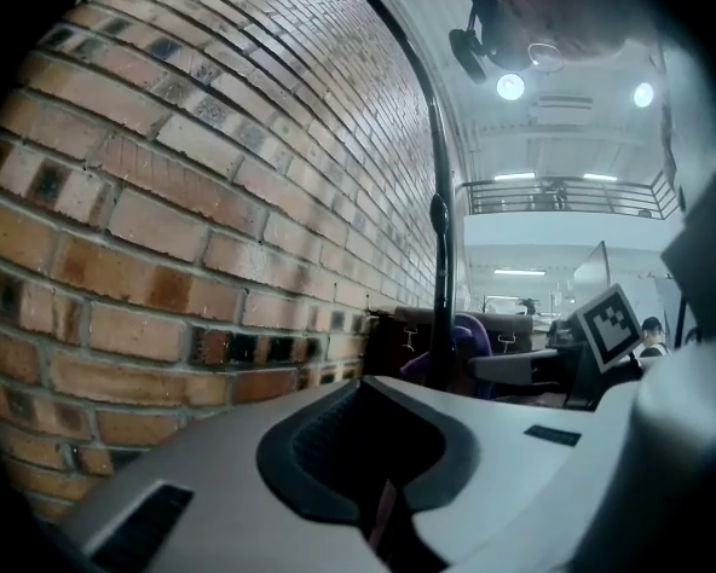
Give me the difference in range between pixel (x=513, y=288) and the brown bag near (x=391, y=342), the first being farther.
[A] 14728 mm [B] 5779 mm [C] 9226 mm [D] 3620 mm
D
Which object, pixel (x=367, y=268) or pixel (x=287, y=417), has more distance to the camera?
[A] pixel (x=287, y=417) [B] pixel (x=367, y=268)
B
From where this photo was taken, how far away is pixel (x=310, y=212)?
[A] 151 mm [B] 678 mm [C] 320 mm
C
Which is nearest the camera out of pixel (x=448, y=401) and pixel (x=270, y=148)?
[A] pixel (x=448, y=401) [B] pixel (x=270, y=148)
A
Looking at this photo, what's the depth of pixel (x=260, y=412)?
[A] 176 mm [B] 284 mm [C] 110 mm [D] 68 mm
D
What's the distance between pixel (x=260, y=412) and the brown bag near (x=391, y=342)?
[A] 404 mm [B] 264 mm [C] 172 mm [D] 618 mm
A
